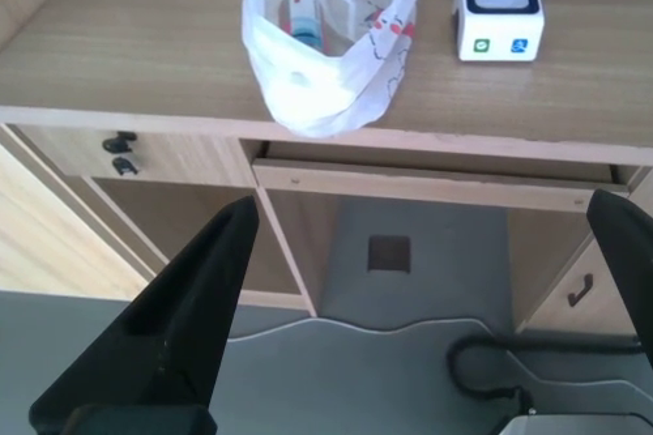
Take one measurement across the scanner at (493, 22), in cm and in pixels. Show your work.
Physical size ≈ 10.0 cm
Endpoints: (456, 22), (543, 22)
Size in the image = 543 − 456 = 87 px
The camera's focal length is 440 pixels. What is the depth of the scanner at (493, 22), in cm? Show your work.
Depth = focal length × physical size / size in the image = 440 × 10.0 / 87 = 50.6 cm
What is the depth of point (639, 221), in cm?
11.5
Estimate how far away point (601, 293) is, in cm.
81.6
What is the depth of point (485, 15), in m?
0.502
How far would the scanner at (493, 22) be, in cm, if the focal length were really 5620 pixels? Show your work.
Depth = focal length × physical size / size in the image = 5620 × 10.0 / 87 = 646.0 cm
